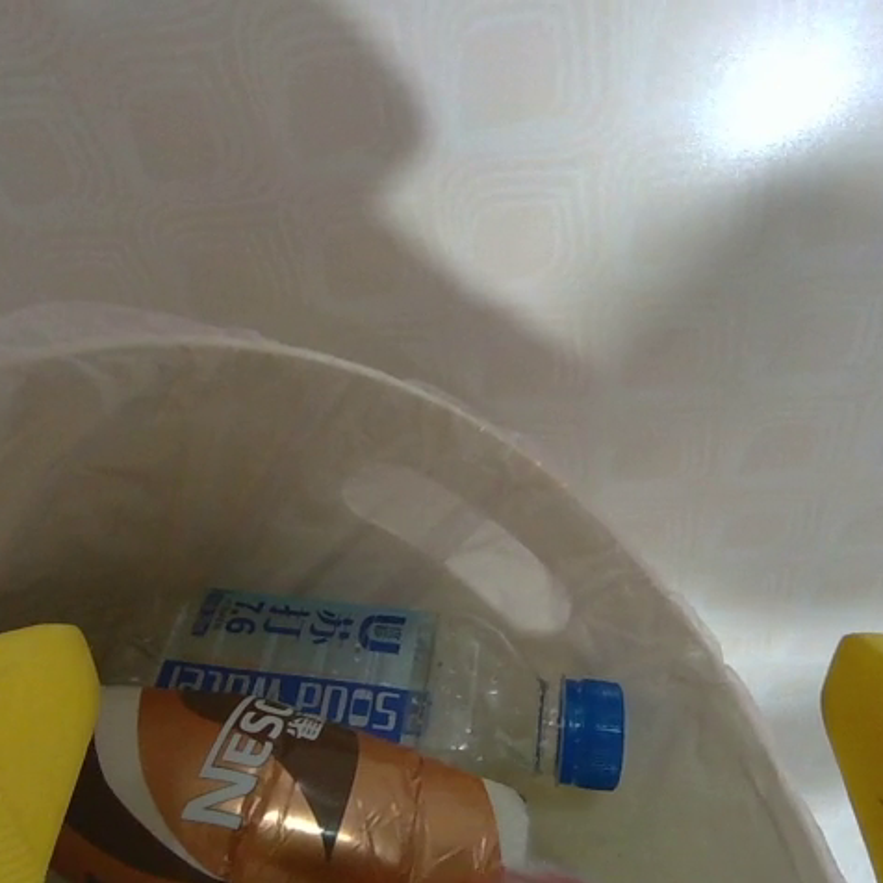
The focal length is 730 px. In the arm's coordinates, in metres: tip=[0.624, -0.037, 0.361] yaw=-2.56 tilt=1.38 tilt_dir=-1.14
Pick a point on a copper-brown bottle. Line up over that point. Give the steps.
Copper-brown bottle: pixel (290, 798)
Going straight down, the gripper lands at: (170, 854)
Error right in the picture ≈ 0.018 m
Error up in the picture ≈ 0.011 m
Picture right, in the arm's axes = (cos(yaw), sin(yaw)) = (cos(-2.56), sin(-2.56)) = (-0.836, -0.549)
Picture up, in the arm's axes = (-sin(yaw), cos(yaw)) = (0.549, -0.836)
Move = error right × picture right + error up × picture up = 0.018 × (-0.836, -0.549) + 0.011 × (0.549, -0.836) = (-0.009, -0.019) m
New position = tip + move = (0.624, -0.037) + (-0.009, -0.019) = (0.615, -0.056) m
Distance to move = √((-0.009)² + (-0.019)²) = 0.021 m
Already lined up (within 0.02 m)? 0.021 ≥ 0.02, so no
